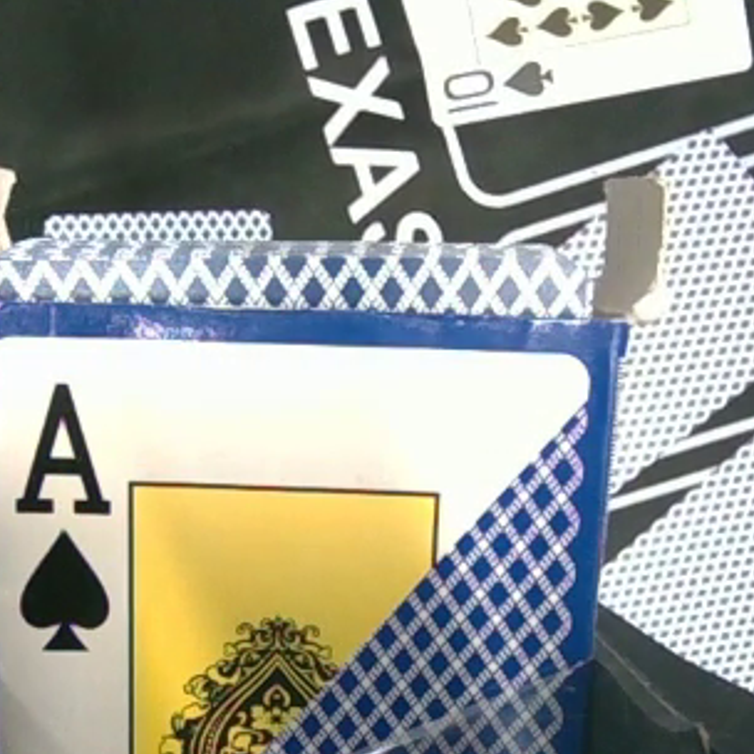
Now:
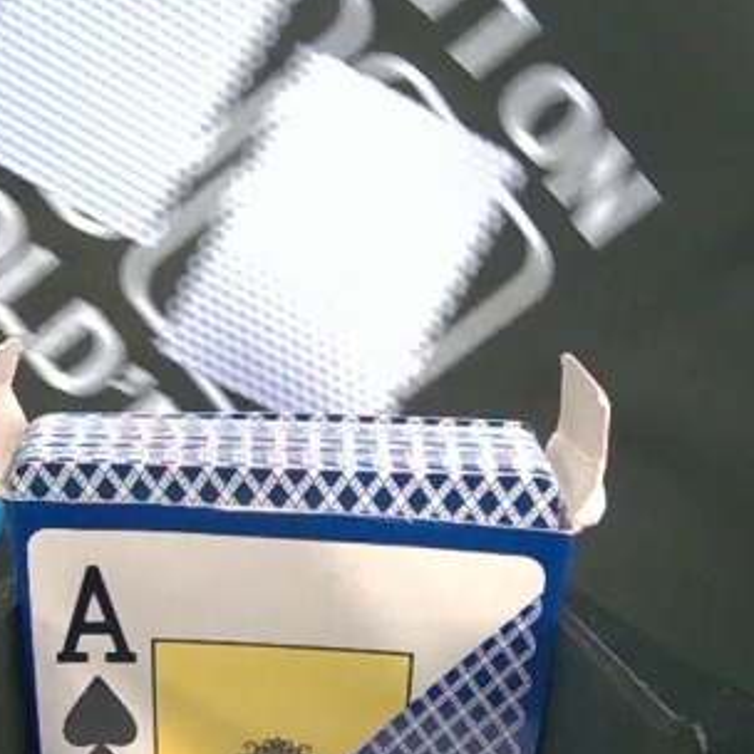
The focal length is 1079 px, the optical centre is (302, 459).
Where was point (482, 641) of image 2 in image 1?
moved
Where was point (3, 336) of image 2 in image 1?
hidden
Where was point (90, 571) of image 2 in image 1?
moved
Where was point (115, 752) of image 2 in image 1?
moved
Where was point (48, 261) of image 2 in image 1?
hidden
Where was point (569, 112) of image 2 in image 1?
out of view
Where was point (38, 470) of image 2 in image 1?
moved
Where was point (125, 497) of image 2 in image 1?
moved
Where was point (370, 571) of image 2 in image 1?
moved
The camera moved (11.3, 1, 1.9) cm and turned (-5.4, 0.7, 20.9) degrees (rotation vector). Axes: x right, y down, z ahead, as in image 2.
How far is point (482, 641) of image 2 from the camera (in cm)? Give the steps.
In image 1: it moved, so can't triangulate
Depth ~ 12.5 cm
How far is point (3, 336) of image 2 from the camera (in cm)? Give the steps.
In image 1: hidden, so can't triangulate
Depth ~ 28.2 cm
